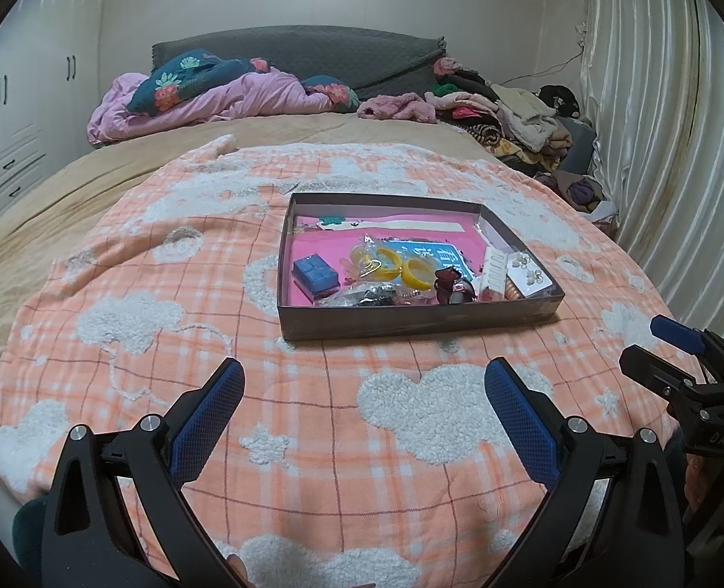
* **the bed at (122, 166) compared to point (466, 111), nearer:** bed at (122, 166)
* **the orange plaid blanket at (315, 445) compared to point (154, 166), nearer:** orange plaid blanket at (315, 445)
* **point (475, 248) compared to point (165, 339), nearer:** point (165, 339)
* **point (594, 189) compared to point (430, 61), nearer:** point (594, 189)
